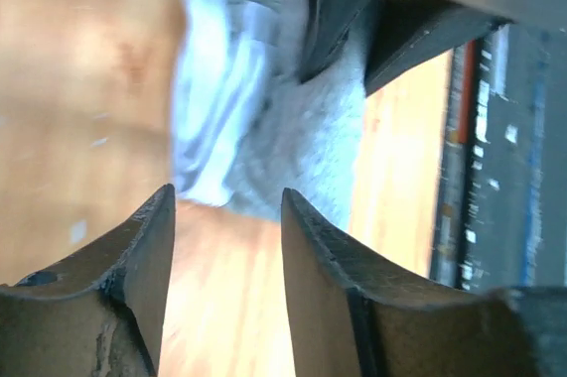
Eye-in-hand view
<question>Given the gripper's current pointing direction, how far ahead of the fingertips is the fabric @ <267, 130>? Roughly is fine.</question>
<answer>2 inches</answer>
